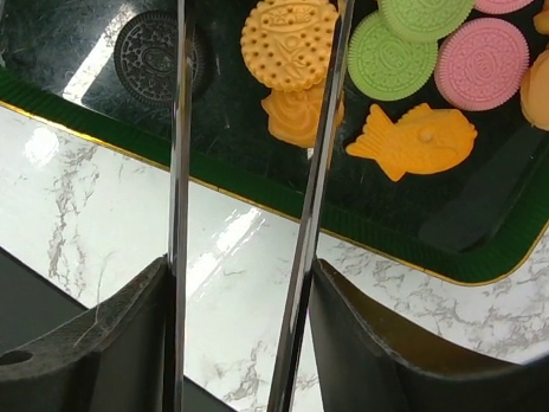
How far off is the spot at (37, 237) from whoever took this picture?

~267 millimeters

Tell me the distance between the camera and the spot at (257, 264).

~277 millimeters

Which is at a greater distance from the camera, the spot at (43, 128) or the spot at (322, 349)?

the spot at (43, 128)

does the camera sit more than 700 millimeters from the spot at (305, 346)

no

How far is the spot at (264, 284) from me, looking through this camera?

~281 millimeters

How far back from the lens is the spot at (506, 88)?

~236 millimeters

